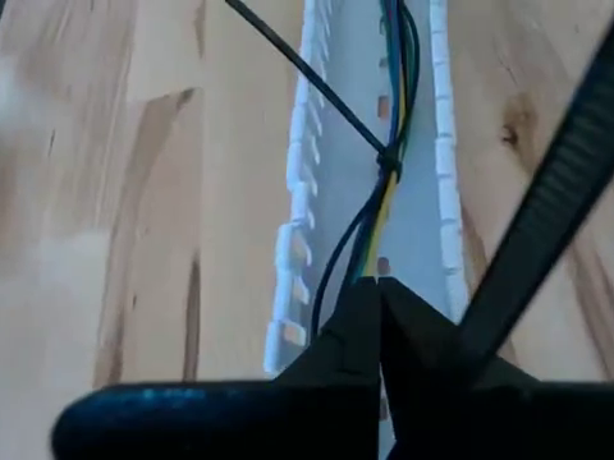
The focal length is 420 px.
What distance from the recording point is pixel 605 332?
0.415 feet

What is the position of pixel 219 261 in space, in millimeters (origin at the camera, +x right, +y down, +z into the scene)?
(-36, 13, 176)

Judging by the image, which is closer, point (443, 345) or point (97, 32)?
point (443, 345)

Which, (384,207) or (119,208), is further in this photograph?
(119,208)

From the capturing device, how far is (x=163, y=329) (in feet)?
0.560

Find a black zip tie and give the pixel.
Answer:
(385, 160)

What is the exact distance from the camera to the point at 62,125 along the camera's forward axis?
0.234m

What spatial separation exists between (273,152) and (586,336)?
0.469ft

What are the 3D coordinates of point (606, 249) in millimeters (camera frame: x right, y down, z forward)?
(106, 7, 136)

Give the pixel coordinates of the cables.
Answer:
[399,101]

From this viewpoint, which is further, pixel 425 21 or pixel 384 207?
pixel 425 21

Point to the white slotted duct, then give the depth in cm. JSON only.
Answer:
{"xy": [305, 192], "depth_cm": 17.1}

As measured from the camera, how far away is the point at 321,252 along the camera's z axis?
0.164 m

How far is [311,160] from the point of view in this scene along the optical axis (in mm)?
181

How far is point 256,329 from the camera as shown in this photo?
16.0 centimetres

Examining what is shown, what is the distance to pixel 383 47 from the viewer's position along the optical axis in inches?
7.75

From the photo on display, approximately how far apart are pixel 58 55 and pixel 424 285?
0.252 m

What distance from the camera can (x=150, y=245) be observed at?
0.188 metres

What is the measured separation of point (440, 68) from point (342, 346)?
157 millimetres

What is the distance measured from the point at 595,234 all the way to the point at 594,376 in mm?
50
